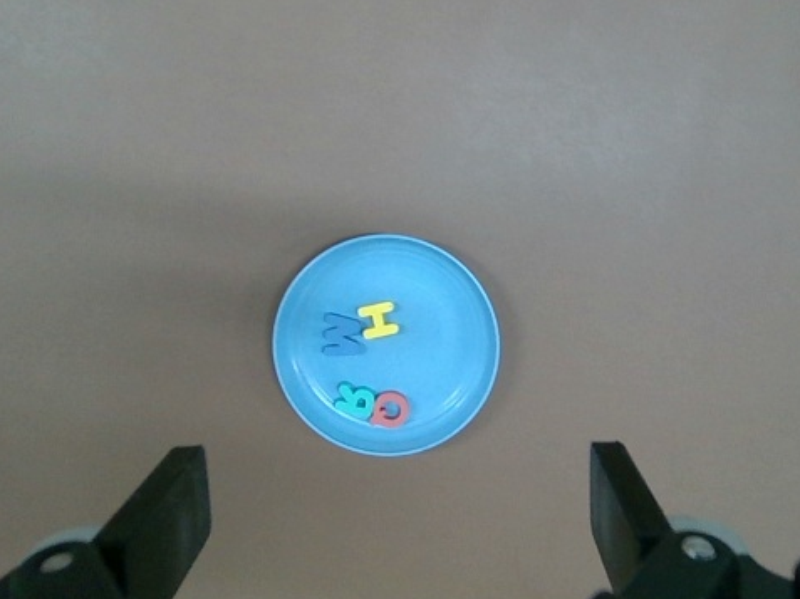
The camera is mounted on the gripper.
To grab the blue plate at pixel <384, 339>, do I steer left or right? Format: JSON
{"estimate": "left"}
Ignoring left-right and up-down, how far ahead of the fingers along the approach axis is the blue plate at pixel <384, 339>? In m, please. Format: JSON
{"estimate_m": 0.410}
